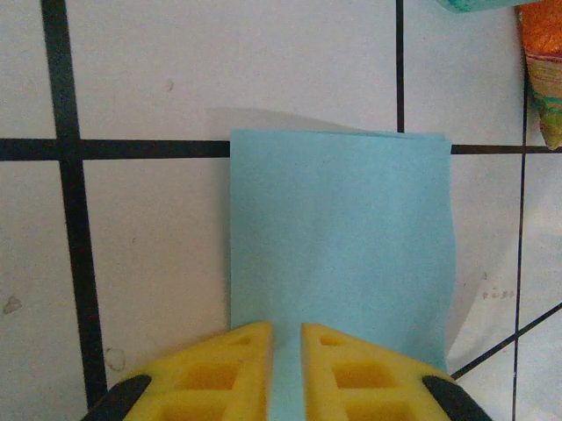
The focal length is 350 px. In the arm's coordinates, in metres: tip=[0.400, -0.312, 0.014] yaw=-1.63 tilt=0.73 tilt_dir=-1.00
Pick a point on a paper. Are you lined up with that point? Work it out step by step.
Paper: at (342, 237)
Where the gripper would land if it went straight down: (276, 334)
Offset right in the picture ≈ 0.025 m
Offset up in the picture ≈ 0.025 m
Picture right, in the arm's axes = (cos(yaw), sin(yaw)) = (cos(-1.63), sin(-1.63)) = (-0.059, -0.998)
Picture up, in the arm's axes = (-sin(yaw), cos(yaw)) = (0.998, -0.059)
Move = offset right × picture right + offset up × picture up = 0.025 × (-0.059, -0.998) + 0.025 × (0.998, -0.059) = (0.023, -0.026) m
New position = tip + move = (0.400, -0.312) + (0.023, -0.026) = (0.423, -0.338) m
Distance to move = √(0.023² + (-0.026)²) = 0.035 m
Lined up (within 0.02 m)? 0.035 ≥ 0.02, so no
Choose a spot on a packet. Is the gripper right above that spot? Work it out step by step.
Packet: at (544, 79)
Where the gripper would land if it went straight down: (276, 334)
Offset right in the picture ≈ 0.142 m
Offset up in the picture ≈ 0.093 m
Picture right, in the arm's axes = (cos(yaw), sin(yaw)) = (cos(-1.63), sin(-1.63)) = (-0.059, -0.998)
Picture up, in the arm's axes = (-sin(yaw), cos(yaw)) = (0.998, -0.059)
Move = offset right × picture right + offset up × picture up = 0.142 × (-0.059, -0.998) + 0.093 × (0.998, -0.059) = (0.084, -0.147) m
New position = tip + move = (0.400, -0.312) + (0.084, -0.147) = (0.484, -0.459) m
Distance to move = √(0.084² + (-0.147)²) = 0.169 m
Lined up (within 0.02 m)? 0.169 ≥ 0.02, so no
